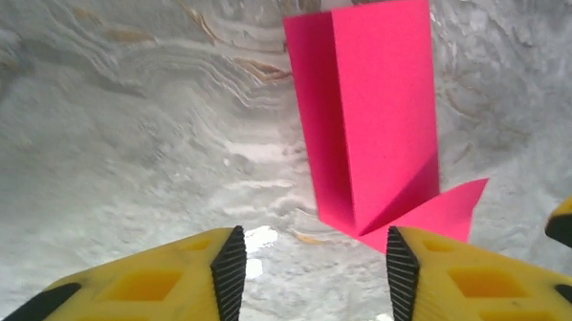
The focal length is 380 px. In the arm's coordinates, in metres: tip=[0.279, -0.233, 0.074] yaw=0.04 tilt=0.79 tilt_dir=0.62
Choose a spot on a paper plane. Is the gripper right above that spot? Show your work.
Paper plane: at (368, 116)
Spot straight below the gripper: (209, 194)
Gap right in the picture ≈ 0.062 m
Gap up in the picture ≈ 0.029 m
Picture right, in the arm's axes = (cos(yaw), sin(yaw)) = (cos(0.04), sin(0.04)) = (0.999, 0.040)
Picture up, in the arm's axes = (-sin(yaw), cos(yaw)) = (-0.040, 0.999)
Move = gap right × picture right + gap up × picture up = 0.062 × (0.999, 0.040) + 0.029 × (-0.040, 0.999) = (0.061, 0.031) m
New position = tip + move = (0.279, -0.233) + (0.061, 0.031) = (0.340, -0.202) m
Distance to move = √(0.061² + 0.031²) = 0.068 m
Lined up (within 0.02 m)? 0.068 ≥ 0.02, so no
